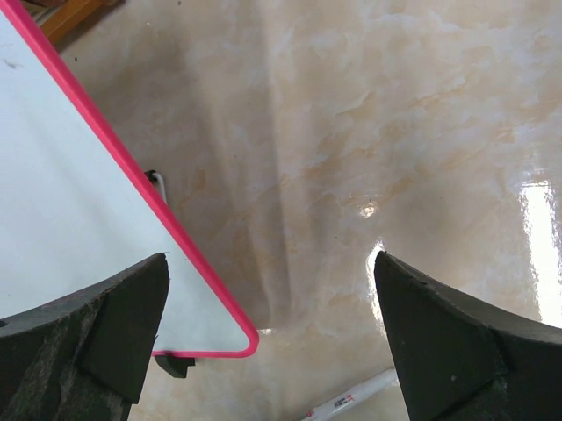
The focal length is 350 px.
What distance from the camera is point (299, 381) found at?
257mm

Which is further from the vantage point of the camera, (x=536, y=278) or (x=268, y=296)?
(x=268, y=296)

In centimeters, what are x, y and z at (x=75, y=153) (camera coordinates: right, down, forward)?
(-9.9, -2.9, 16.4)

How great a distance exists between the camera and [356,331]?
23.6cm

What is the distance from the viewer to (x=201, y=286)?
0.671 feet

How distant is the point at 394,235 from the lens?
0.724 ft

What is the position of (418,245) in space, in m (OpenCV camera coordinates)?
(0.086, 0.020, 0.215)

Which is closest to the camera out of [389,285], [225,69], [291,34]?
[389,285]

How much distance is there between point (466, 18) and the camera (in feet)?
0.643

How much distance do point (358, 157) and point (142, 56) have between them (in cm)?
21.8

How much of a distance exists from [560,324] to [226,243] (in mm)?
219

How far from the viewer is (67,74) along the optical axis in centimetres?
14.1

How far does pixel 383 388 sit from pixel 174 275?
6.18 inches

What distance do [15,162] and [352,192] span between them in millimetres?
196

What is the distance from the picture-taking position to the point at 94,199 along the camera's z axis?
0.182 meters

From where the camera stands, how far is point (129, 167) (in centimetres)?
16.1

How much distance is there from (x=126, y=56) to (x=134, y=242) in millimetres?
209

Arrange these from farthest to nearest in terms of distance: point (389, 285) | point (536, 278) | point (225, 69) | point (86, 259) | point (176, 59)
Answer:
point (176, 59)
point (225, 69)
point (86, 259)
point (536, 278)
point (389, 285)

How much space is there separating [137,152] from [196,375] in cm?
20.9

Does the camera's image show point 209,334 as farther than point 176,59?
No

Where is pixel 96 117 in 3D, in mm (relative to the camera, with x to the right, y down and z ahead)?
(-81, -42, 149)

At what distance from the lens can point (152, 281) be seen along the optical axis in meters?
0.127
